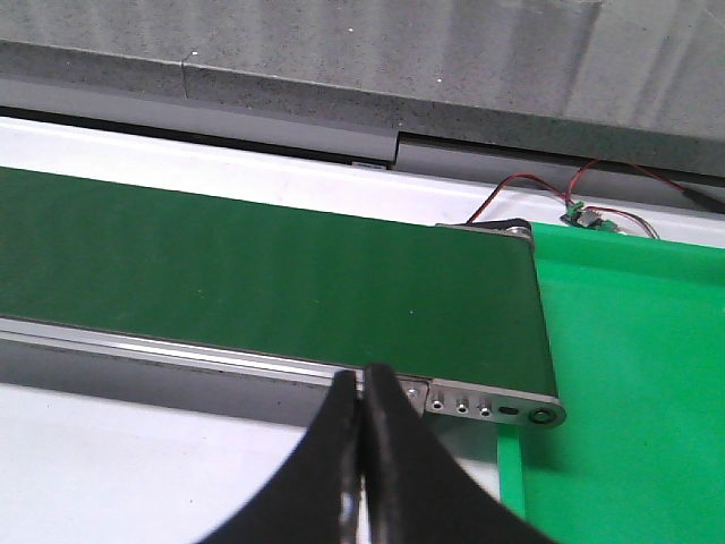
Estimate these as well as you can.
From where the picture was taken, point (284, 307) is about 36.6 cm away.
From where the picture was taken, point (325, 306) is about 36.9 cm away.
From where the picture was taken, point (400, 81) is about 54.0 cm away.
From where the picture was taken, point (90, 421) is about 37.7 cm away.
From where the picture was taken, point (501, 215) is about 54.2 cm away.
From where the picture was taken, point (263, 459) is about 36.9 cm away.
